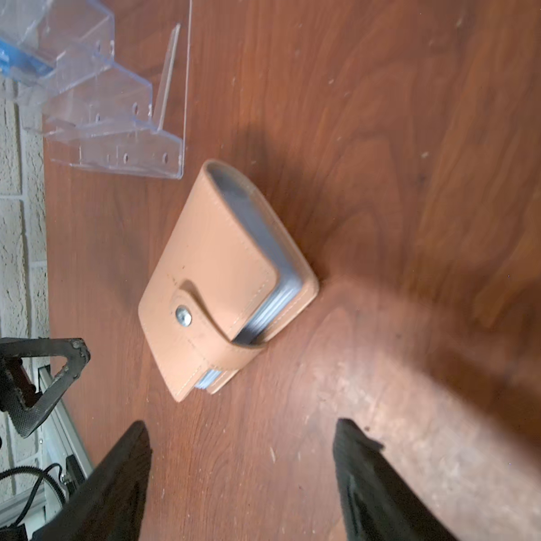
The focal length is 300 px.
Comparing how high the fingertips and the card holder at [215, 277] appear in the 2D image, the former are lower.
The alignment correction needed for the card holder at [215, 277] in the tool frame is 14 millimetres to the left and 25 millimetres up.
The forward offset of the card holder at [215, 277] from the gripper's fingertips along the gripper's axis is 54 millimetres.
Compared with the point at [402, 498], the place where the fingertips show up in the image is higher.
